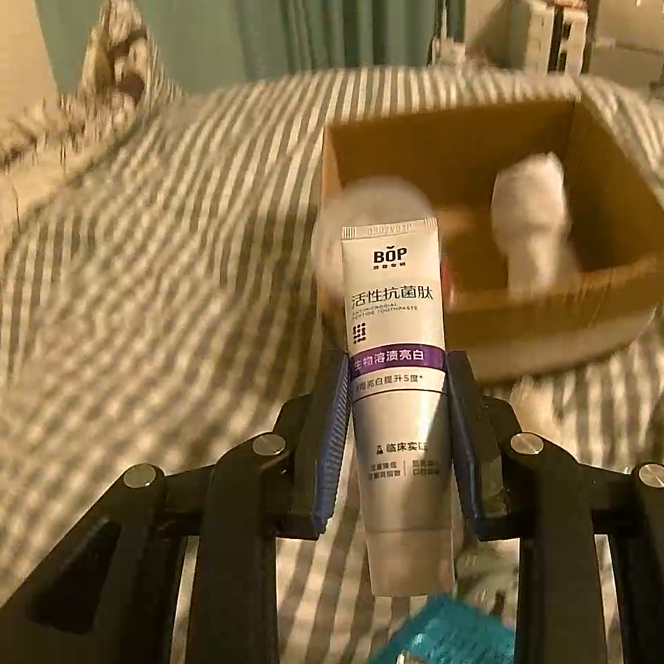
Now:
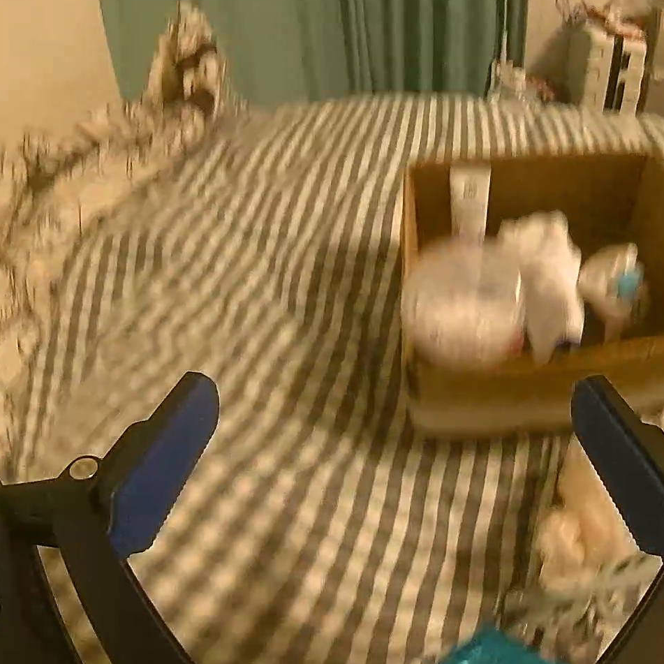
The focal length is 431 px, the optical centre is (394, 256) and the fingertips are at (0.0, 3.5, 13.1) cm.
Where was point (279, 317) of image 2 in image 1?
[210, 290]
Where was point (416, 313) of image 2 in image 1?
[327, 258]
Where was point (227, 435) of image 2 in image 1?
[157, 408]
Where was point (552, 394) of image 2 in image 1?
[486, 340]
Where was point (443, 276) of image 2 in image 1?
[352, 220]
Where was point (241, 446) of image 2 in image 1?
[171, 418]
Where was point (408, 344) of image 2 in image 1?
[322, 292]
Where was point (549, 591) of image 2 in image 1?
[505, 553]
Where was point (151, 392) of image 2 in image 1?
[86, 372]
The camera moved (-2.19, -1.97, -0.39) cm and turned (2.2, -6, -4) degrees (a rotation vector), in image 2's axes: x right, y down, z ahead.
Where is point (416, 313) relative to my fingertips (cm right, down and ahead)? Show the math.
In image 1: (327, 258)
Lens distortion: small
Without the rotation = (327, 258) rotated by (-2.2, 6, 4) degrees = (372, 271)
Shift in x = 372 − 416 = -44 px
Pixels from centre = 372 − 394 = -22 px
Depth = (focal length × move right − pixels from centre × move ahead) ÷ shift = (431 × (-2.19) − (-22) × (-0.39)) ÷ (-44) = (-943.89 − 8.58) ÷ (-44) = -952.47 ÷ (-44) = 21.6 cm
Right of the camera = (x − centre x) × depth ÷ focal length = (416 − 394) × 21.6 ÷ 431 = 1.1 cm
Down from the camera = (y − centre y) × depth ÷ focal length = (313 − 256) × 21.6 ÷ 431 = 2.9 cm
Offset = (right, down, depth) − fingertips = (1.1, 2.9, 21.6) − (0.0, 3.5, 13.1) = (1.1, -0.6, 8.5) cm
Between the fingers? no
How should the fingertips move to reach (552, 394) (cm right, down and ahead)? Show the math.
In image 1: (486, 340)
Lens distortion: too large to triangulate
Depth ≈ 22.5 cm
Right of the camera ≈ 9.0 cm
Down from the camera ≈ 7.9 cm
Offset = (right, down, depth) − fingertips = (9.0, 7.9, 22.5) − (0.0, 3.5, 13.1) = (9.0, 4.4, 9.4) cm
Between the fingers? no
